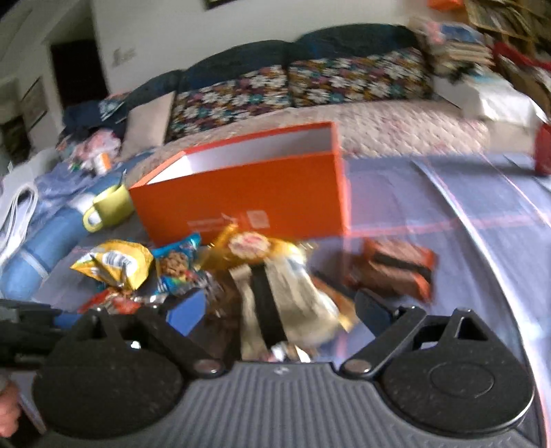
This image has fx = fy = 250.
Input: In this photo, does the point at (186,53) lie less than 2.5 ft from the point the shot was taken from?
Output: No.
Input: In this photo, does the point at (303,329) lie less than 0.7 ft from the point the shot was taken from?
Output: Yes.
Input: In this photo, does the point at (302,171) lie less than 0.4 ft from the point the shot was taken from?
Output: No.
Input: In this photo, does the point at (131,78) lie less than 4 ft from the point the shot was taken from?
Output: No.
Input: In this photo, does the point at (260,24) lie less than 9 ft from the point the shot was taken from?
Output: Yes.
